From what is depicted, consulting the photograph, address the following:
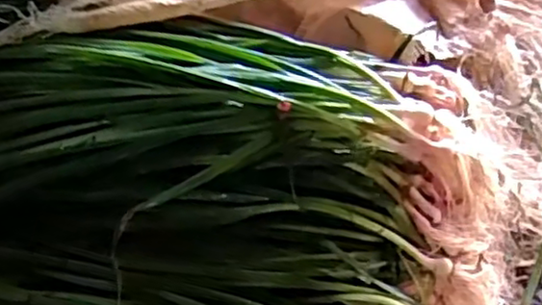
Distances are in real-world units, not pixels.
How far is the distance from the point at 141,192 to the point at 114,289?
3.23 inches

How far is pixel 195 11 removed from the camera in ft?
2.157

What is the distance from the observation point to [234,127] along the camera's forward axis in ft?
1.855

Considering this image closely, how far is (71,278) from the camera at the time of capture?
1.855 feet

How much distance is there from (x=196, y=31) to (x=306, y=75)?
0.115m

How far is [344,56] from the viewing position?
2.066ft

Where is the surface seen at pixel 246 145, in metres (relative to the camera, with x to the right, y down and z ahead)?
(-0.019, -0.005, 0.568)

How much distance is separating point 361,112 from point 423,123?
5.3cm

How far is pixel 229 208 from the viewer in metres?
0.580

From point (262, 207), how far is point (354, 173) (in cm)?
8.4

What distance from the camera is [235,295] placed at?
55.8 centimetres

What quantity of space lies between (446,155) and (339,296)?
5.81 inches

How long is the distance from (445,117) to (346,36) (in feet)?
0.541

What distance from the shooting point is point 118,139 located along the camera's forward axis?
563 millimetres

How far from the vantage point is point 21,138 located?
1.929 ft

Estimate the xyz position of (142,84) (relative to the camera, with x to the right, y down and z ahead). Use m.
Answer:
(-0.104, -0.055, 0.575)

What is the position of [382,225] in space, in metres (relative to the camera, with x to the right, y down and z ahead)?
(0.096, 0.063, 0.577)

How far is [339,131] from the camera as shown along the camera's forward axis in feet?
1.856
